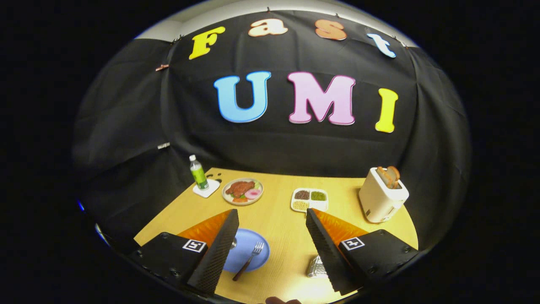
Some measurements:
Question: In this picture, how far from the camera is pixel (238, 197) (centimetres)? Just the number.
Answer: 59.7

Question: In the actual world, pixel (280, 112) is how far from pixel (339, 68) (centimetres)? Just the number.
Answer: 43.0

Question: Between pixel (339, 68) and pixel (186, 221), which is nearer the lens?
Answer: pixel (186, 221)

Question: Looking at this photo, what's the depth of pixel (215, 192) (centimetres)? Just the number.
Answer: 65.7

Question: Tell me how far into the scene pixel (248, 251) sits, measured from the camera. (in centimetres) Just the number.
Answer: 32.7

